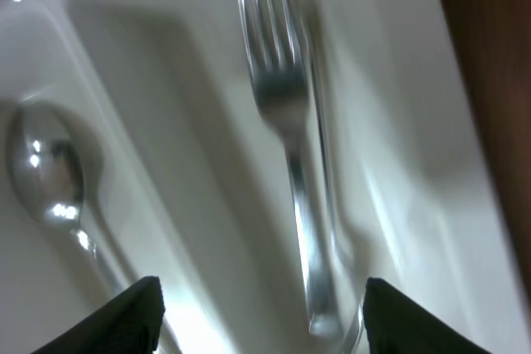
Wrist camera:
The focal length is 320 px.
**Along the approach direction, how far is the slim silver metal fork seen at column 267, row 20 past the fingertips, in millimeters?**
About 88 mm.

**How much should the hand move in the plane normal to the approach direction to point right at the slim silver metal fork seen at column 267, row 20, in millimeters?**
3 mm to the right and 75 mm up.

